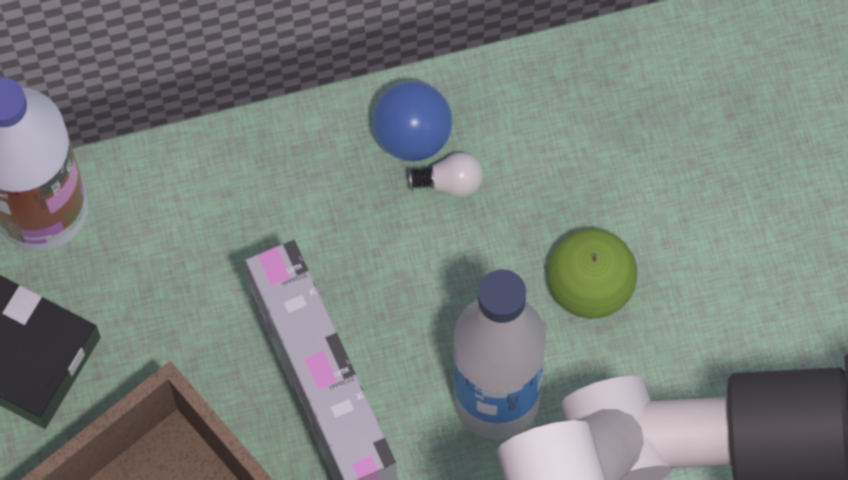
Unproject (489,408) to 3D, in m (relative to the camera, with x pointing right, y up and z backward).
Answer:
(0.044, -0.113, -2.021)

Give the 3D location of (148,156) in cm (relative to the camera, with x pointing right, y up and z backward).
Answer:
(-19.7, 6.0, -216.3)

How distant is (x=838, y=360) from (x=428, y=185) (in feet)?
1.02

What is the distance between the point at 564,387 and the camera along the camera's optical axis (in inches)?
82.80

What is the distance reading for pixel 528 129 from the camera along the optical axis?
216.8 centimetres

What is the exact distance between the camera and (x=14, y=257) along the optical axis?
7.015 feet

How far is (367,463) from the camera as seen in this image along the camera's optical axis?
6.531 ft

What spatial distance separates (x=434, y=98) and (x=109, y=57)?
49.5 cm

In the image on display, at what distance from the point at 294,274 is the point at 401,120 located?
0.492ft

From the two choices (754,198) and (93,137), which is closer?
(754,198)

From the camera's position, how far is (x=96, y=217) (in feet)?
7.05

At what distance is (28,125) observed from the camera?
78.09 inches

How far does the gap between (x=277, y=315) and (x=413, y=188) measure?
17.0cm

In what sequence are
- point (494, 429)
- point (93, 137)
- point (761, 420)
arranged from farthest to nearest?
point (93, 137), point (494, 429), point (761, 420)

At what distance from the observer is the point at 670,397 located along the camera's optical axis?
2.10 meters

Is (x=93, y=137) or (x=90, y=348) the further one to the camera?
(x=93, y=137)

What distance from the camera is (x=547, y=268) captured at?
213.3 cm

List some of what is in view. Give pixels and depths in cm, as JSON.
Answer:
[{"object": "bulb", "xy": [450, 175], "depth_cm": 212.6}, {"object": "bottle", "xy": [498, 358], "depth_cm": 194.2}]
